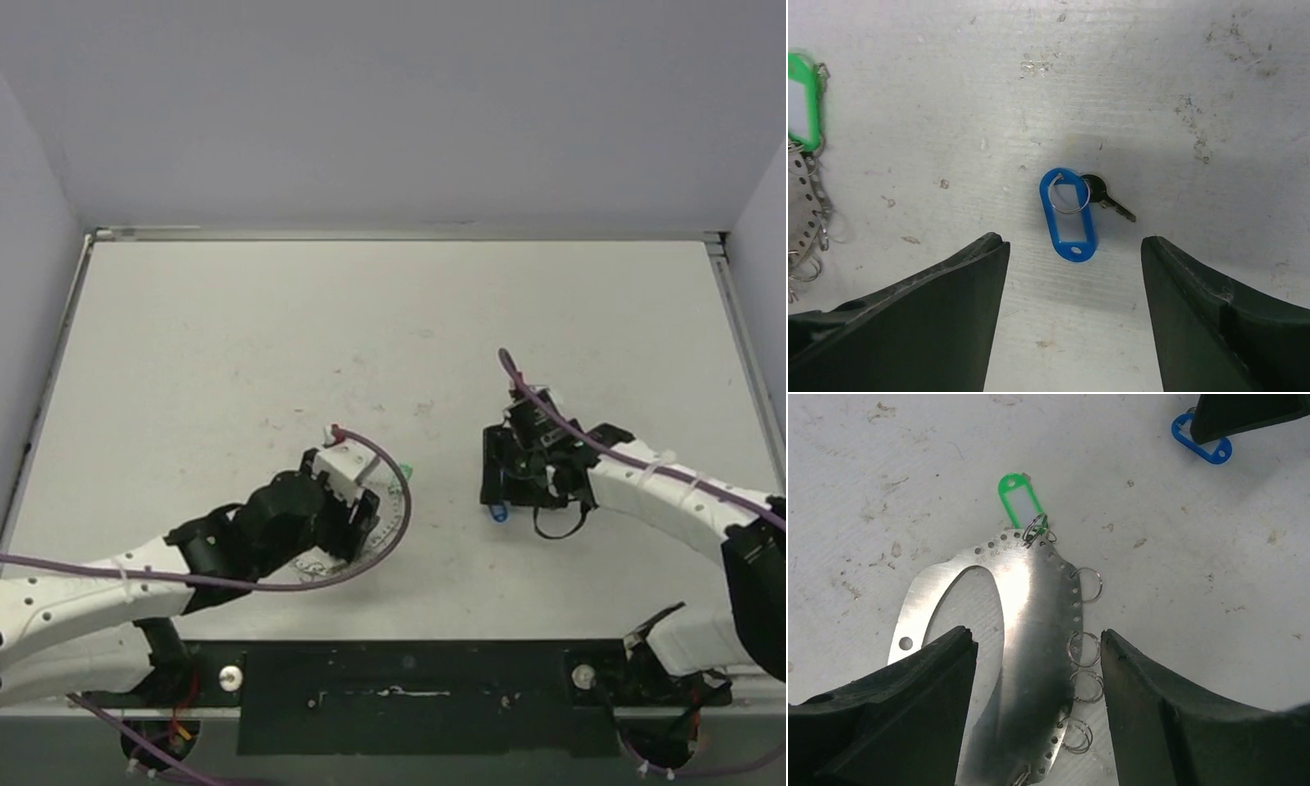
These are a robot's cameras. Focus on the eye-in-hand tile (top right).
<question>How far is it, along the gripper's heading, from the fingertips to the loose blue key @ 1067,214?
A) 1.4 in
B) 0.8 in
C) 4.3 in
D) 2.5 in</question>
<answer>B) 0.8 in</answer>
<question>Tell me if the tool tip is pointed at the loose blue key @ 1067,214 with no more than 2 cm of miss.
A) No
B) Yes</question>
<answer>B) Yes</answer>
